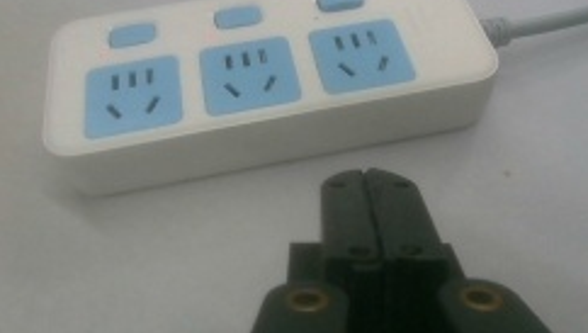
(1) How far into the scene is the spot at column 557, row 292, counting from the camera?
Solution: approximately 172mm
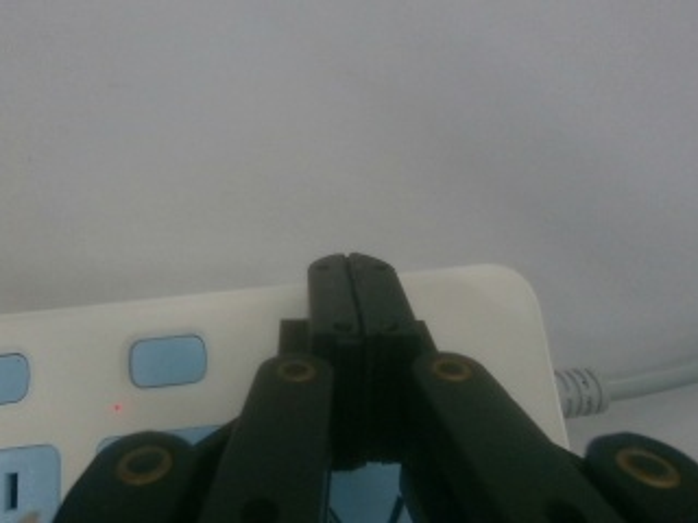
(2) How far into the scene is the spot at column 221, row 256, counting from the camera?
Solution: approximately 146mm
